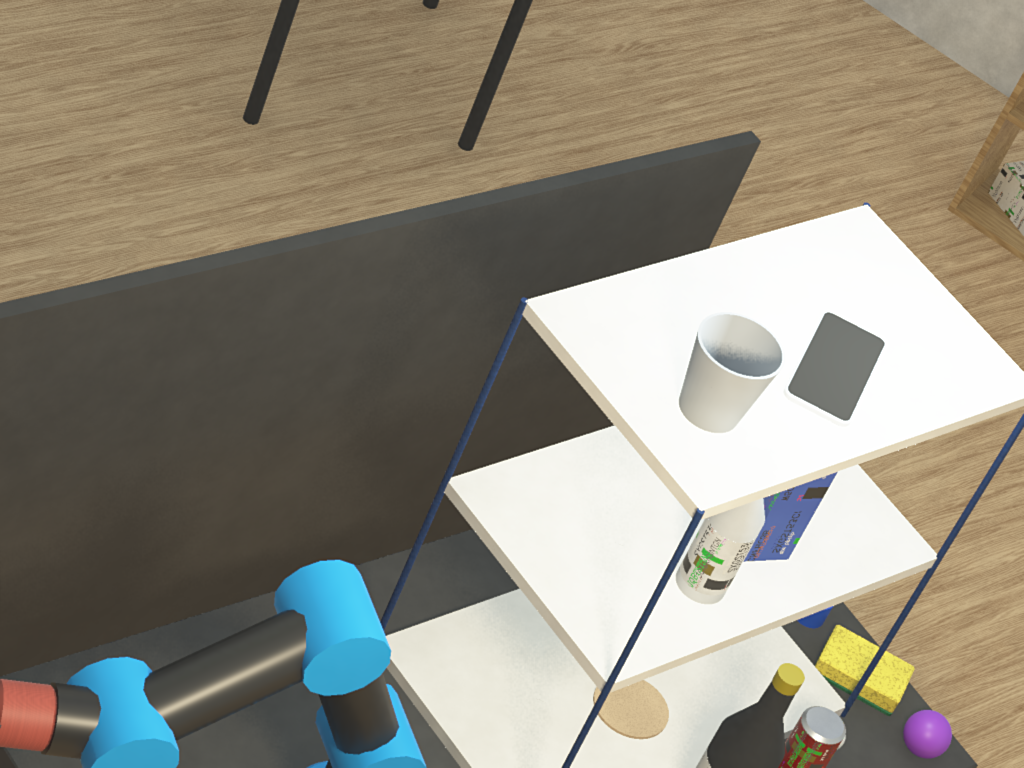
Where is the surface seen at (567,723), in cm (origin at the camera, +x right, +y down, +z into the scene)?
(6.2, 38.2, 338.4)

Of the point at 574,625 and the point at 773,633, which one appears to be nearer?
the point at 574,625

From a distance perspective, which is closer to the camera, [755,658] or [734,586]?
[734,586]

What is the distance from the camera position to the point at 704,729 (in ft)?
11.298

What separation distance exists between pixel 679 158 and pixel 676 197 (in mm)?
71

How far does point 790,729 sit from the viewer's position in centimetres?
348.6

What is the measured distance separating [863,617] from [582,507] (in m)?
1.475

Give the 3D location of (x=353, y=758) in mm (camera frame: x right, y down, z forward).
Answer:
(-161, 381, 3062)

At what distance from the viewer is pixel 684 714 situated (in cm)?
345.0

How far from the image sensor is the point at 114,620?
141.07 inches

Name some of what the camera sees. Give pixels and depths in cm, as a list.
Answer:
- sponge [852,664]: 357.5 cm
- bottle [719,552]: 314.1 cm

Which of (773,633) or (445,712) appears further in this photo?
(773,633)

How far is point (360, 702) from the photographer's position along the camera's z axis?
2.984m

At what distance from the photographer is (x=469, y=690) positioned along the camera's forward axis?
3373 mm

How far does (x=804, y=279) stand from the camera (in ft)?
10.481

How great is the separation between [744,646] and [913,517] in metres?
1.320

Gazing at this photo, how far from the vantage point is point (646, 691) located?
3451 mm

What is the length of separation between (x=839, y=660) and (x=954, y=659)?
1.091 metres
